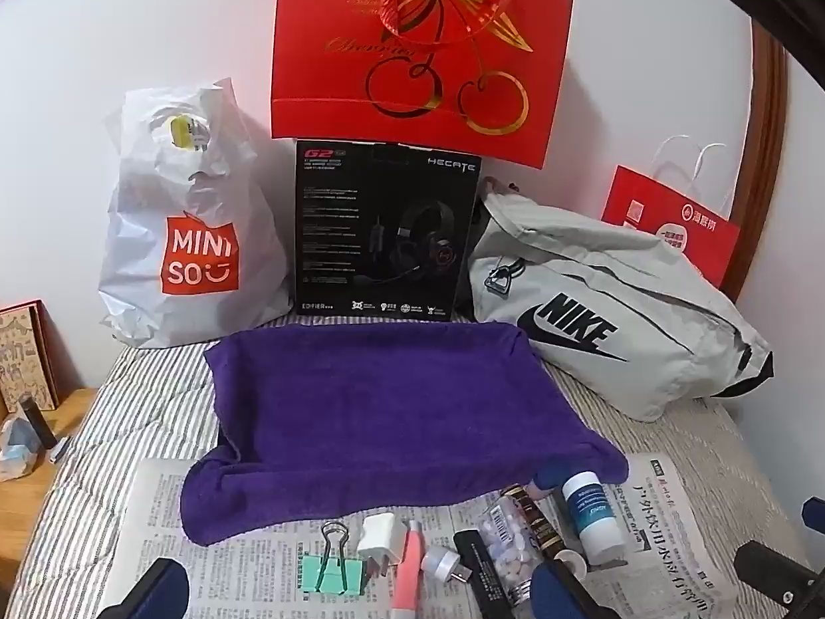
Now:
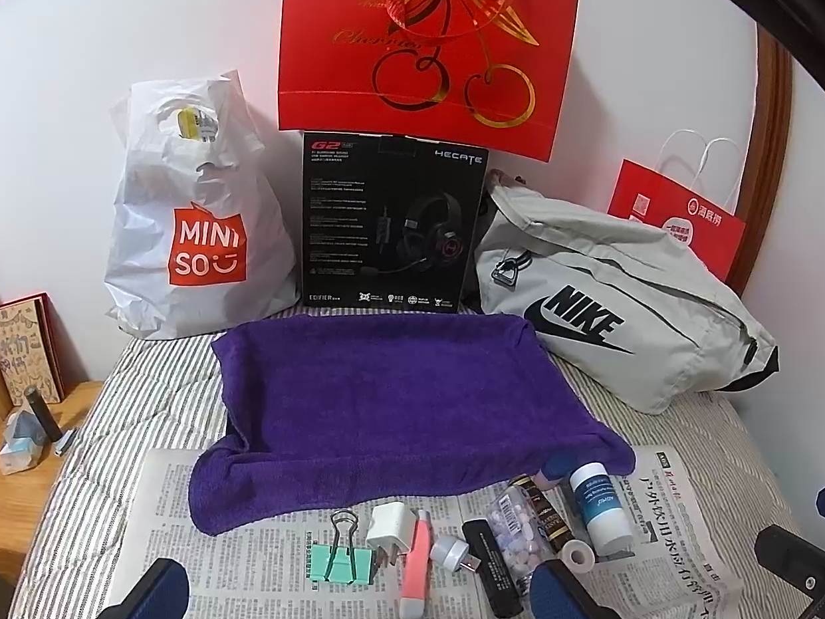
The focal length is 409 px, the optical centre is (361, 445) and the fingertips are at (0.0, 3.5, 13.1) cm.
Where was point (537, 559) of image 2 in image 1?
[529, 569]
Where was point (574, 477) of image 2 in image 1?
[566, 487]
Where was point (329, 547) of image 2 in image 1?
[320, 558]
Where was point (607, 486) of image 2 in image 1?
[600, 495]
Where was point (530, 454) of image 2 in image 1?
[522, 464]
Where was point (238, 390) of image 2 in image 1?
[230, 400]
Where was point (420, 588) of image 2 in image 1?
[411, 598]
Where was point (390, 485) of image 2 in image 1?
[381, 496]
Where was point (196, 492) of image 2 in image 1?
[188, 503]
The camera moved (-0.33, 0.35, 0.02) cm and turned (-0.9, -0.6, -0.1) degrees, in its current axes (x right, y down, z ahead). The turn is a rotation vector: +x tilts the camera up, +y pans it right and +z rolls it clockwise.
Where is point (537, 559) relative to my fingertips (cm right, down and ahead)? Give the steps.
In image 1: (529, 569)
Lens distortion: too large to triangulate
Depth by eye ~ 27.4 cm
Right of the camera ~ 13.0 cm
Down from the camera ~ 8.4 cm
Offset = (right, down, depth) - fingertips = (13.0, 8.4, 27.4) - (0.0, 3.5, 13.1) = (13.0, 4.9, 14.3) cm
Between the fingers? no
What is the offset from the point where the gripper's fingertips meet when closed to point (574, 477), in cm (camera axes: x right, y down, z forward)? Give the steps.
In image 1: (566, 487)
Lens distortion: too large to triangulate
Depth by eye ~ 31.6 cm
Right of the camera ~ 18.3 cm
Down from the camera ~ 2.7 cm
Offset = (right, down, depth) - fingertips = (18.3, 2.7, 31.6) - (0.0, 3.5, 13.1) = (18.3, -0.8, 18.5) cm
Between the fingers? no
